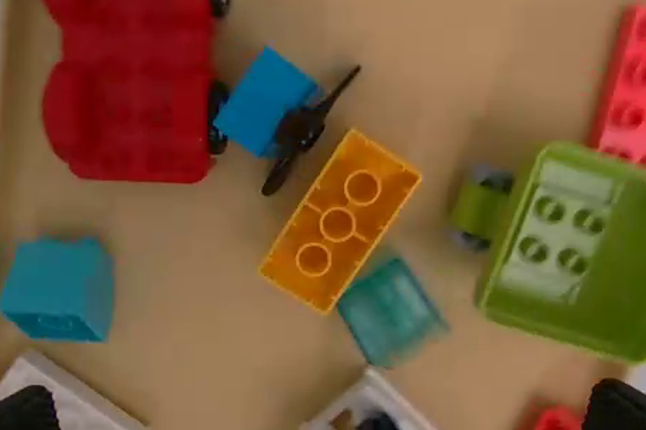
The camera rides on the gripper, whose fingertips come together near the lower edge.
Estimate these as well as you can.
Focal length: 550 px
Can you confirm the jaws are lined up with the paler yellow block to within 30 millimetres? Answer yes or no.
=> Yes.
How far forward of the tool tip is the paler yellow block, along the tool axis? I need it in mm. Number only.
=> 114
